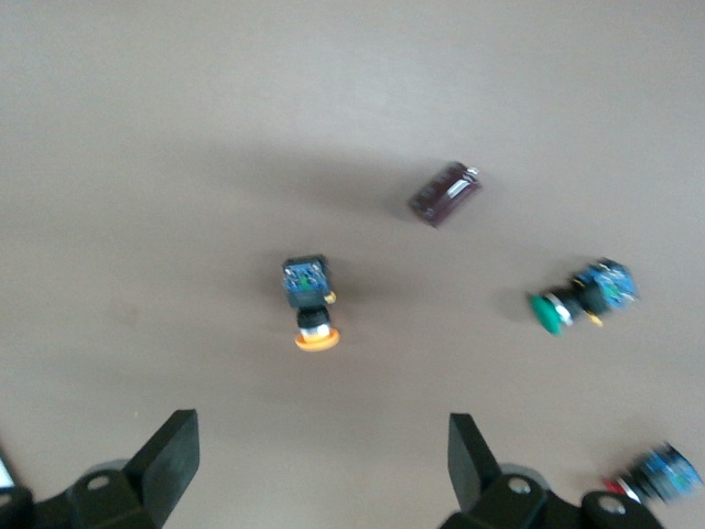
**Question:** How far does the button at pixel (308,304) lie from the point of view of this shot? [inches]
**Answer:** 14.5 inches

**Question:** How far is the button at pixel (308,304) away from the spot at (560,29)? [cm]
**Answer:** 29.6 centimetres

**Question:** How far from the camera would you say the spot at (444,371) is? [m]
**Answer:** 0.414 metres

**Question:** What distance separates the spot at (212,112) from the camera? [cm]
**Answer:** 35.1 centimetres

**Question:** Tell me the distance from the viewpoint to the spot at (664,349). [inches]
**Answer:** 15.8 inches

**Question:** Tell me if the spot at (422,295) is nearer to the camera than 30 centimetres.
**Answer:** no

